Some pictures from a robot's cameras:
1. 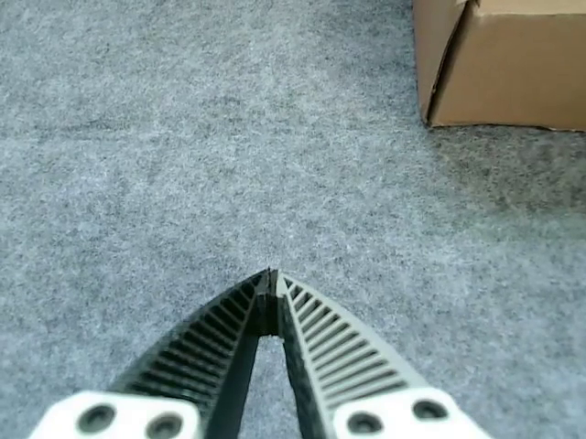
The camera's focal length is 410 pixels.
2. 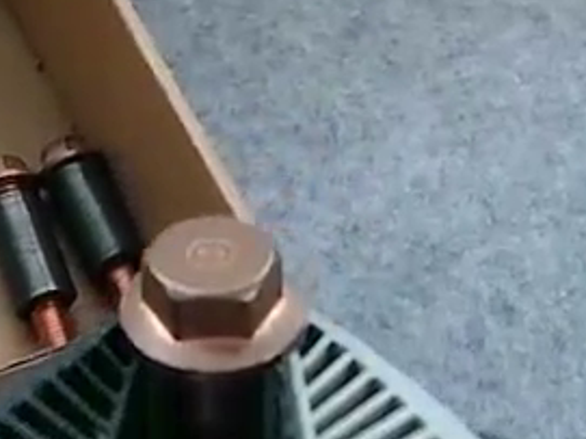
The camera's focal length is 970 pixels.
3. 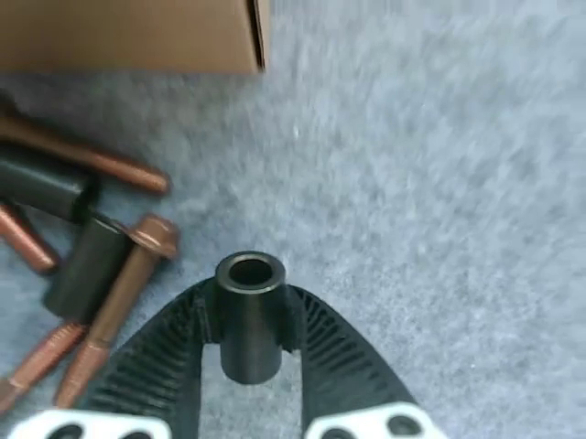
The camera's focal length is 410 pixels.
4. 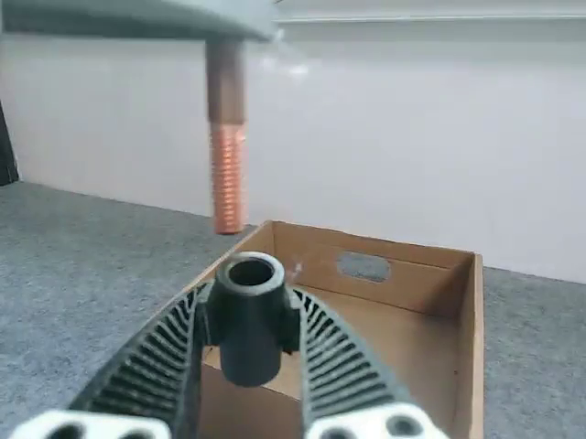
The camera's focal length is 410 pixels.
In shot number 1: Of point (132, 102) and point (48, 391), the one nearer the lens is point (48, 391).
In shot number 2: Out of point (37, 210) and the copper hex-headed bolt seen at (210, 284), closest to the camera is the copper hex-headed bolt seen at (210, 284).
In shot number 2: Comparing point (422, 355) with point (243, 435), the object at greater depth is point (422, 355).
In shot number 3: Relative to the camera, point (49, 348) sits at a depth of 14 centimetres.
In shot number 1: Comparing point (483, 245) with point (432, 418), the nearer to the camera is point (432, 418).
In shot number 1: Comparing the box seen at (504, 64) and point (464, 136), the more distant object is point (464, 136).
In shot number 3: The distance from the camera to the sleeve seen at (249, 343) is 11 centimetres.
